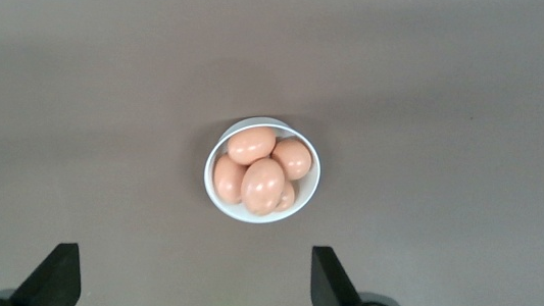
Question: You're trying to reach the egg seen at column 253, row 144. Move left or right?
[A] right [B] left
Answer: A

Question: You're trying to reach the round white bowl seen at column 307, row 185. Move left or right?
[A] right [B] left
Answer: A

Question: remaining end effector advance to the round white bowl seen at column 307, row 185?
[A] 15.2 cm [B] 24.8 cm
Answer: B

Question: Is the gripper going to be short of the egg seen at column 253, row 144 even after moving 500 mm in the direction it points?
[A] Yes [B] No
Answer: B

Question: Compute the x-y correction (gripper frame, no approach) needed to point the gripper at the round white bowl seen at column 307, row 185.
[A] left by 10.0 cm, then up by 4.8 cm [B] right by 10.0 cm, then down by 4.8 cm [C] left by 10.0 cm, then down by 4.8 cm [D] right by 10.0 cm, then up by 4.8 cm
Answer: B

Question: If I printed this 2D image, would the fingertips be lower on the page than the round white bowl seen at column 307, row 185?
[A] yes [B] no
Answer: A

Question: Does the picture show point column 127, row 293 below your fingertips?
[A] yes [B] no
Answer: A

